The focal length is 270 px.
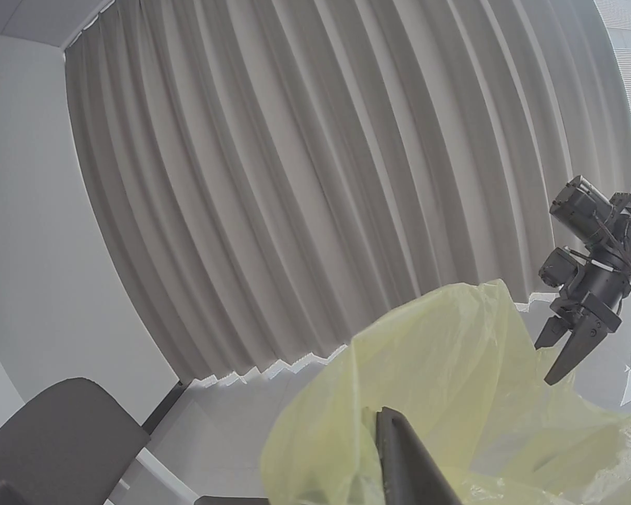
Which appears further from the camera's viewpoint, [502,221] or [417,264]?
[417,264]

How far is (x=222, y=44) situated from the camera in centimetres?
127.3

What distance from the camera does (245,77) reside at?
50.25 inches

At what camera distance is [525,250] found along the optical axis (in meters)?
1.147

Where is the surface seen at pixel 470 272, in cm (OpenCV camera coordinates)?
(82.9, 10.0, 129.5)

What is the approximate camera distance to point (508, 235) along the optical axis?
1147 mm

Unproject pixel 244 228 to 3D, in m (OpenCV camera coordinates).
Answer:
(-0.408, -0.138, 1.560)

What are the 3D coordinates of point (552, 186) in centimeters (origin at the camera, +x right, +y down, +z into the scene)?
(114.3, -35.5, 99.7)

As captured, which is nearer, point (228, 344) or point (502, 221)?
point (502, 221)

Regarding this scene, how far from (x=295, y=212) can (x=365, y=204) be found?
365 mm

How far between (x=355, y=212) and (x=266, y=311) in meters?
0.788

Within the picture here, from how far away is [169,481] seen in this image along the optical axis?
44.9 centimetres

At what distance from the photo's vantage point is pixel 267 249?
4.993 feet

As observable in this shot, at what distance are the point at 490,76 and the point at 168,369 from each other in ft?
9.048

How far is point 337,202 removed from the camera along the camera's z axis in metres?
1.368

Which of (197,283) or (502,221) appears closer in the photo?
(502,221)

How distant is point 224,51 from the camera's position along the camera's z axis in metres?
1.289

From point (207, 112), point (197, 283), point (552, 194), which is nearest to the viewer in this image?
point (552, 194)

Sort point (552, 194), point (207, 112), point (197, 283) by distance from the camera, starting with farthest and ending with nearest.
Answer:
point (197, 283) → point (207, 112) → point (552, 194)

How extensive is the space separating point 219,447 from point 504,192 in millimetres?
1953

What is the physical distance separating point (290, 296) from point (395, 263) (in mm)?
623

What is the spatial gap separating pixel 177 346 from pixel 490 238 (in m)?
2.198

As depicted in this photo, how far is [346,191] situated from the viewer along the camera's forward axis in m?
1.308
